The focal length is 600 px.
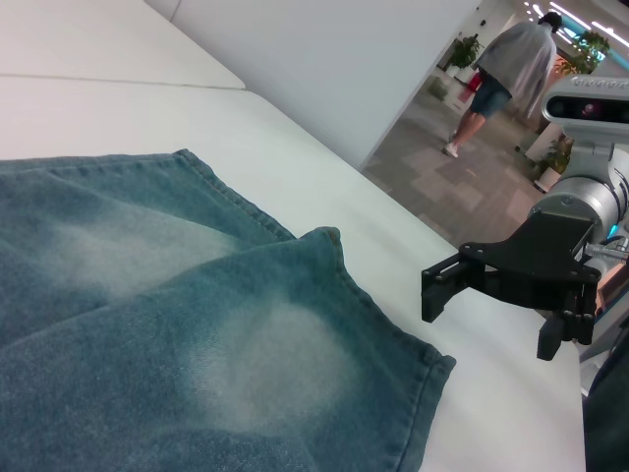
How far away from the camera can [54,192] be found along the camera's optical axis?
37.2 centimetres

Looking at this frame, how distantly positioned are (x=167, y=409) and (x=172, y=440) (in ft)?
0.063

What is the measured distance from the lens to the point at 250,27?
89.8 centimetres

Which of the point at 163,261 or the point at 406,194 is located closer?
the point at 163,261

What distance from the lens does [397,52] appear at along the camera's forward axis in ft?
2.690

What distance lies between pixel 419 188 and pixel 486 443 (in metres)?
3.254

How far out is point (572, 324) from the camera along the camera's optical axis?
38.2 centimetres

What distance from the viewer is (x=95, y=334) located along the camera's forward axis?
0.260m

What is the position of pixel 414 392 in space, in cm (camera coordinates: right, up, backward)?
(7.6, -11.0, -42.7)

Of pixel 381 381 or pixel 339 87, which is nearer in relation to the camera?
pixel 381 381

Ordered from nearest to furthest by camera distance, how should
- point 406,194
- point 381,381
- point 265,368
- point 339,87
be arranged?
point 265,368 < point 381,381 < point 339,87 < point 406,194

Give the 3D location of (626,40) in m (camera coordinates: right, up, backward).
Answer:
(2.599, 1.618, -4.927)

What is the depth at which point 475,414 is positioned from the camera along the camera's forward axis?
0.476m

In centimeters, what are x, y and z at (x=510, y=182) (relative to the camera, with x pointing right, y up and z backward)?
(185.3, 51.6, -550.9)

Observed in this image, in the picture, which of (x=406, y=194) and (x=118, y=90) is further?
(x=406, y=194)

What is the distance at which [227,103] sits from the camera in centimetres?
77.3

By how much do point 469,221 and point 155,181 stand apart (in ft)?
11.122

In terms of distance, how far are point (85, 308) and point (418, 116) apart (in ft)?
17.554

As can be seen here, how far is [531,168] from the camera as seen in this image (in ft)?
21.669

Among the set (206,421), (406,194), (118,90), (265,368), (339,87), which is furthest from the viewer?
(406,194)

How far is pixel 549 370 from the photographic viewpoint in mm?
638

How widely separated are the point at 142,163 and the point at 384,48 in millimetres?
470

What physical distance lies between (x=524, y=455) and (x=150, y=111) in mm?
464
